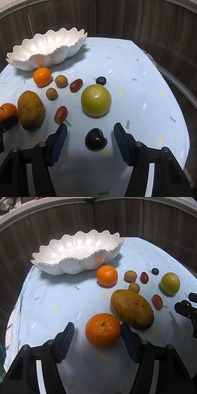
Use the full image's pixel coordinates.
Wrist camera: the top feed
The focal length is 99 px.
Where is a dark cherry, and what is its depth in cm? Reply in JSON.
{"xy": [96, 139], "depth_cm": 11.3}
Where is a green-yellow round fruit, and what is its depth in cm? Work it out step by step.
Location: (96, 99)
Edges: (96, 84), (96, 116)
Size in the image = 116 - 84 = 32 px
Physical size ≈ 4.7 cm
Distance = focal length × physical size / size in the image = 99 × 4.7 / 32 = 14.5 cm
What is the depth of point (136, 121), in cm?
14.5
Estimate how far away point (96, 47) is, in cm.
33.3
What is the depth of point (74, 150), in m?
0.123
